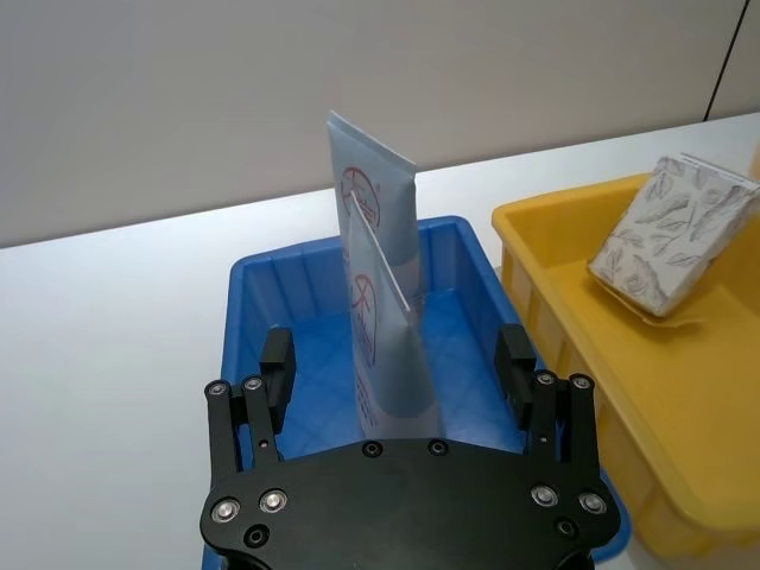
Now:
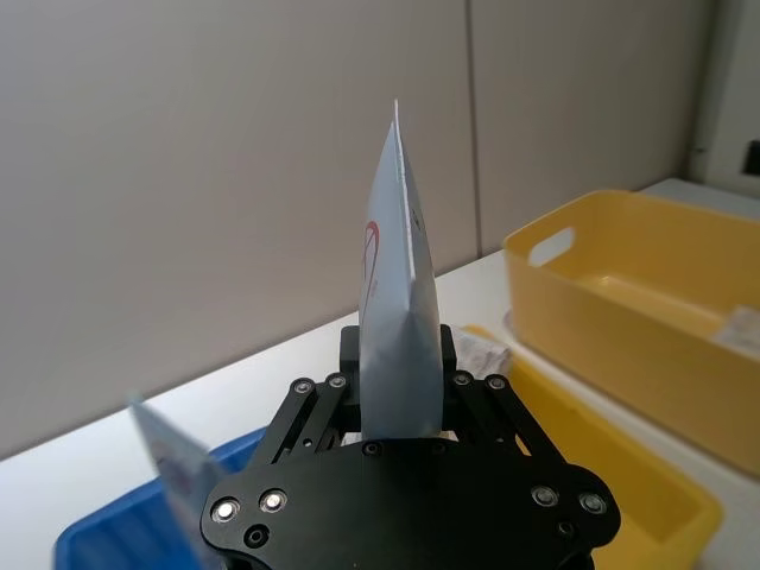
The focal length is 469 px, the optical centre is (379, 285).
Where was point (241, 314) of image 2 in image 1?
[420, 120]
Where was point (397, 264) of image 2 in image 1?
moved
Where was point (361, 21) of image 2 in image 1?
out of view
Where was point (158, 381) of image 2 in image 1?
[326, 174]
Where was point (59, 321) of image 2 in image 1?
[252, 79]
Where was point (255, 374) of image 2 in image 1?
[420, 189]
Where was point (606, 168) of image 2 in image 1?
out of view
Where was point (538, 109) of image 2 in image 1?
out of view
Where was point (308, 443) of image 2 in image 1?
on the gripper
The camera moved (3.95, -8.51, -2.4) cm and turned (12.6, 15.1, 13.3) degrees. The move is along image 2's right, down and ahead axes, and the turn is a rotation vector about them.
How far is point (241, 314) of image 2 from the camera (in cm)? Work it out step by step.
In image 1: (420, 120)
Lens distortion: small
Without the rotation = (420, 120) rotated by (-12.6, -15.1, -13.3) degrees = (271, 236)
Parallax in y = 236 - 314 = -78 px
Pixels from centre = 236 - 285 = -49 px
Depth = (focal length · move down - pixels from centre · move ahead) / parallax = (469 · (-8.51) - (-49) · (-2.4)) / (-78) = (-3991.19 - 117.6) / (-78) = -4108.79 / (-78) = 52.7 cm
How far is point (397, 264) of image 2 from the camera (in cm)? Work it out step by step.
In image 1: it moved, so can't triangulate
Depth by eye ≈ 11.8 cm
